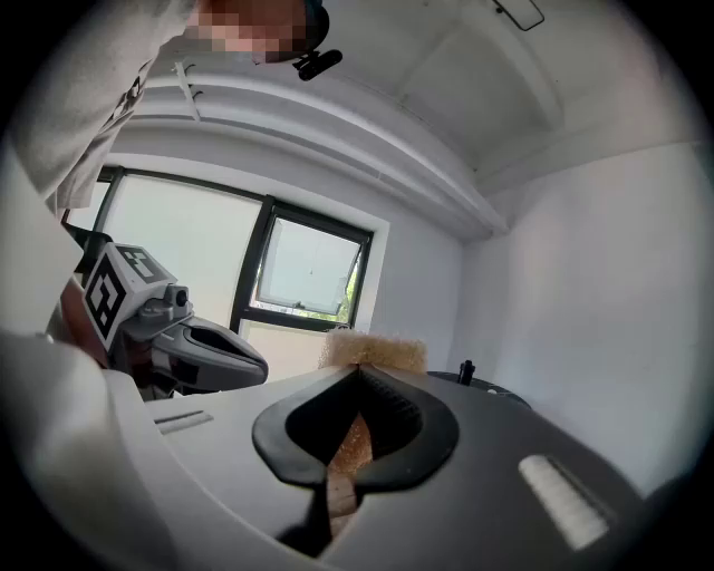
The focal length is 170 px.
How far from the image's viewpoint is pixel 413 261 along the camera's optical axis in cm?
138.9

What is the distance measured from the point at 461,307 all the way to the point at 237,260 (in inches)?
82.76

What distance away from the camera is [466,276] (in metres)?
1.613

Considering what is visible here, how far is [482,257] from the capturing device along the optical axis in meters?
1.482

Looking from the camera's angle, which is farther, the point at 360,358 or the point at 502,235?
the point at 502,235

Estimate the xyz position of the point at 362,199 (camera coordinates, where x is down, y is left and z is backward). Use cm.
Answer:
(-64.5, -3.7, -121.0)

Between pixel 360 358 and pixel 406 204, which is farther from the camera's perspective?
pixel 406 204

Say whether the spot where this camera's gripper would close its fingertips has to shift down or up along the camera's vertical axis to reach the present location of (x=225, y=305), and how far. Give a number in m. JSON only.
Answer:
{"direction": "down", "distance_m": 0.111}

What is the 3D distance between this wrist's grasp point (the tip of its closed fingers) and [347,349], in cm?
0.9

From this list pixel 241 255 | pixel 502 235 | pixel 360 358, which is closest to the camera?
pixel 360 358

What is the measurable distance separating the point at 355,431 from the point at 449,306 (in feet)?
5.730

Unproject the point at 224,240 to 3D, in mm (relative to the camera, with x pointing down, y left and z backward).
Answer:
(-328, 1011, -1074)

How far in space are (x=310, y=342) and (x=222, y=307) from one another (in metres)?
0.765

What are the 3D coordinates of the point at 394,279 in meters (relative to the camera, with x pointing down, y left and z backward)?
(-0.031, -0.292, -1.303)

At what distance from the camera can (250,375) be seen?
0.123 meters

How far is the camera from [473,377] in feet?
4.077

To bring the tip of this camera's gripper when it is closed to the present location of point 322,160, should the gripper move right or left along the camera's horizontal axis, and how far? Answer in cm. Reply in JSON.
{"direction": "left", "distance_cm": 23.4}

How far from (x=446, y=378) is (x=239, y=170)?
6.733ft

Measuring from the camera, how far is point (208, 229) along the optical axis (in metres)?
1.018

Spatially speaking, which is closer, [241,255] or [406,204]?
[241,255]

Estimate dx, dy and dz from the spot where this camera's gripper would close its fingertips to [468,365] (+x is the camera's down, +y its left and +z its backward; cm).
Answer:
(40.6, -62.5, -68.2)

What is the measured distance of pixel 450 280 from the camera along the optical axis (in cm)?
158.9

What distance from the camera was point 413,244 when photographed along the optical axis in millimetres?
1396

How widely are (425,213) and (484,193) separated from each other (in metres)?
0.918

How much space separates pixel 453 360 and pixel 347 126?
7.064 ft

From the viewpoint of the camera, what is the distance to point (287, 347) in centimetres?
131.5

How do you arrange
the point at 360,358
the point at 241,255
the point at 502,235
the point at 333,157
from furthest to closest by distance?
1. the point at 502,235
2. the point at 241,255
3. the point at 333,157
4. the point at 360,358
